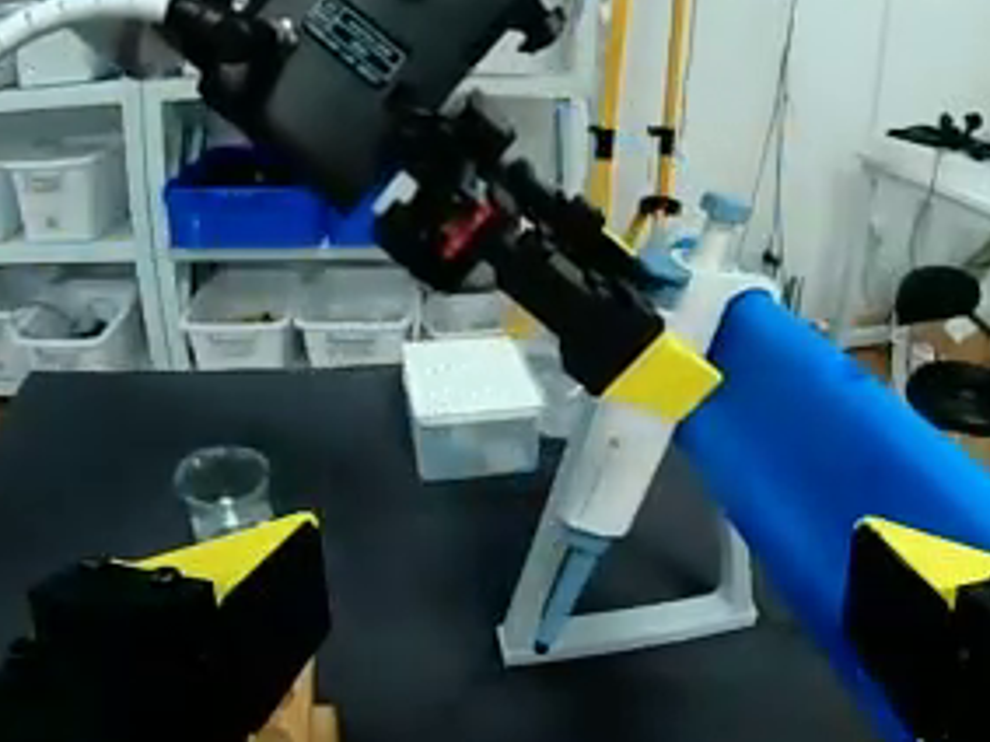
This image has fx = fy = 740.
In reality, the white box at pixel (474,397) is 10.2 centimeters wide.
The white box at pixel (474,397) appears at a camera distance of 57.9 centimeters.
